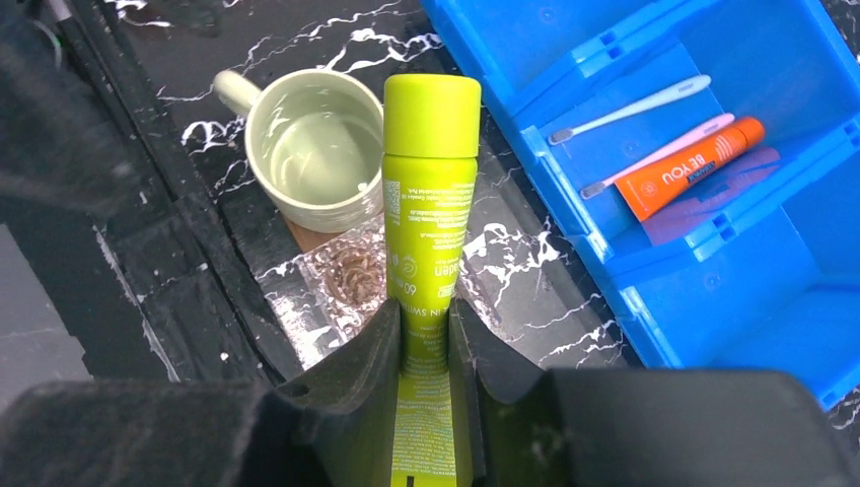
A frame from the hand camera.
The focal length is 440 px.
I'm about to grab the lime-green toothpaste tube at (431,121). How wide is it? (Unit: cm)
About 2.4 cm
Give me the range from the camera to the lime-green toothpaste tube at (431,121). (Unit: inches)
About 4.6 in
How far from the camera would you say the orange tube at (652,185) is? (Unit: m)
About 0.409 m
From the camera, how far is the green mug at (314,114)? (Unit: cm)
About 34.6 cm
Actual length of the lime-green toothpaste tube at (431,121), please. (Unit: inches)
About 3.5 in
